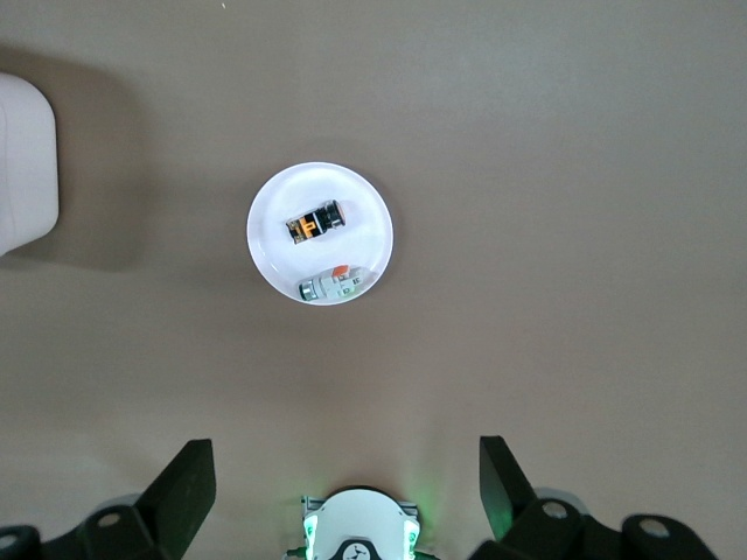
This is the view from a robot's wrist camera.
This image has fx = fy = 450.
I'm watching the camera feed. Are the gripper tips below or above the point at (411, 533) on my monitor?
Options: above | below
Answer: above
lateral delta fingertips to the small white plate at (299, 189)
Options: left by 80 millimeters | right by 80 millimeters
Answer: left by 80 millimeters
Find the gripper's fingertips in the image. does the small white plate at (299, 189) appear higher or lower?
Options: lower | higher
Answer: higher
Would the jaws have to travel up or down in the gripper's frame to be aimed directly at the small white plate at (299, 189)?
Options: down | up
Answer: up
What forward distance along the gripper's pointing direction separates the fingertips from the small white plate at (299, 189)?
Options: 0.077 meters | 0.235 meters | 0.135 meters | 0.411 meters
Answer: 0.411 meters
